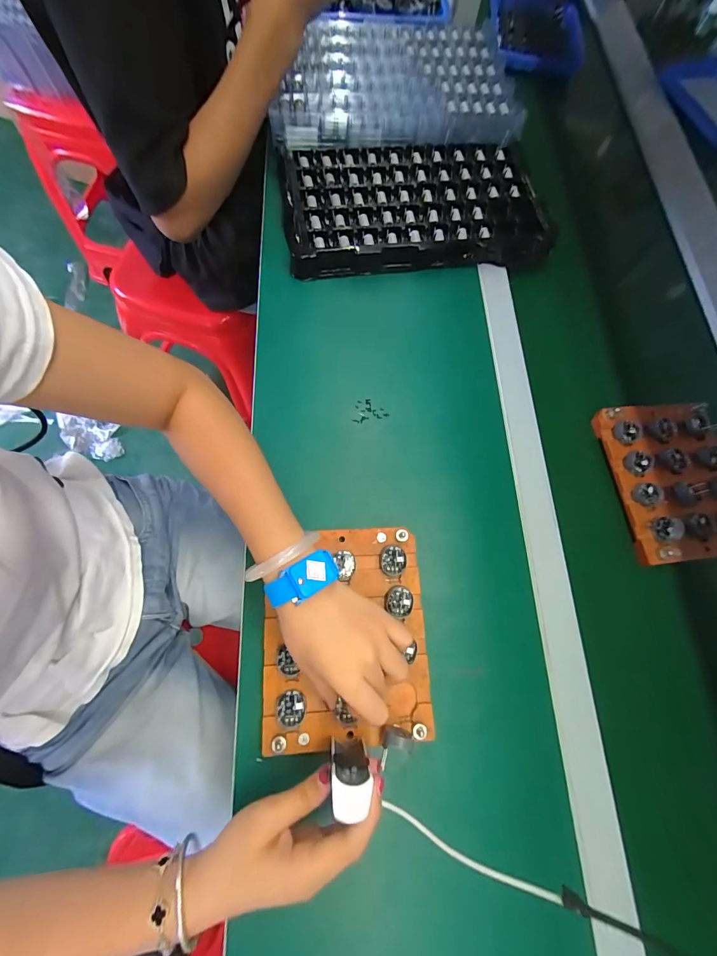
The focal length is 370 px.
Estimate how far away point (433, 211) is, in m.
0.514
